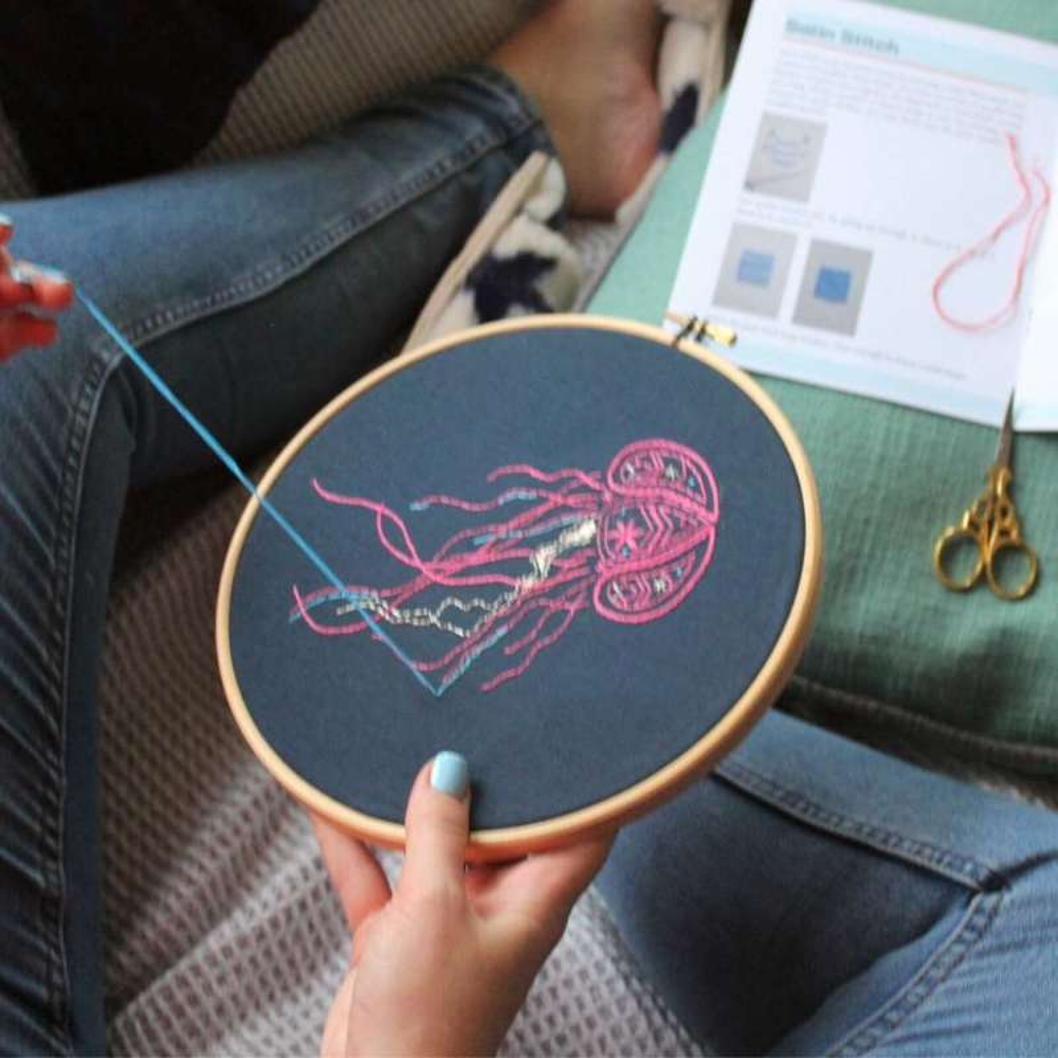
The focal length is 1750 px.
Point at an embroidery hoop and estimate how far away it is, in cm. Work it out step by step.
Position in the image: (634, 791)
Edge pixels: (237, 722), (819, 527)
Apparent size = sqrt((819 - 237)**2 + (722 - 527)**2) = 614 px
Physical size ~ 20.7 cm
Distance = focal length * physical size / apparent size = 1750 * 20.7 / 614 = 59.0 cm
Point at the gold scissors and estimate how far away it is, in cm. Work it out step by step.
Position in the image: (989, 530)
Edge pixels: (968, 589), (1011, 396)
Apparent size = sqrt((1011 - 968)**2 + (589 - 396)**2) = 198 px
Physical size ~ 8.1 cm
Distance = focal length * physical size / apparent size = 1750 * 8.1 / 198 = 71.6 cm
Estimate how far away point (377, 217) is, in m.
0.842
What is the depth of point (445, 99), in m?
0.907
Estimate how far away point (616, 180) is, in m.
0.940
